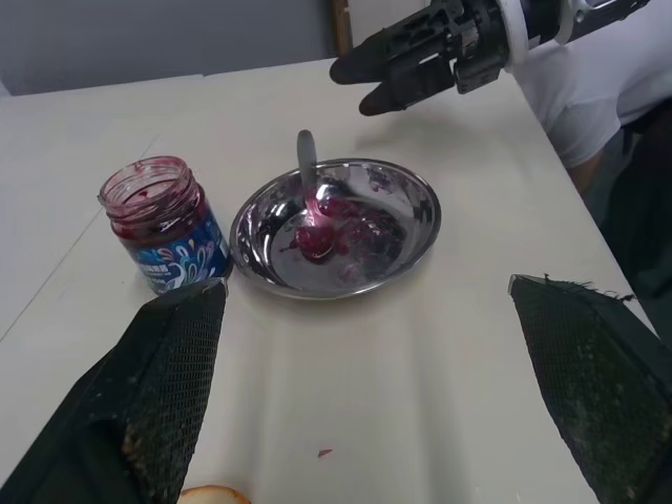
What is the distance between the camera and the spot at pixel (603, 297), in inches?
2.9 in.
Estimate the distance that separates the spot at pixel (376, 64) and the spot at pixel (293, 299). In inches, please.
6.8 in.
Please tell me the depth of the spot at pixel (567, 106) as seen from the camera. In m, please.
0.763 m.
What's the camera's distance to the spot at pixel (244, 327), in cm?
25.4 cm.
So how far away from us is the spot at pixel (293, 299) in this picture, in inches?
10.4 in.
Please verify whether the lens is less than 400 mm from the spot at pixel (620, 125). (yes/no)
No.
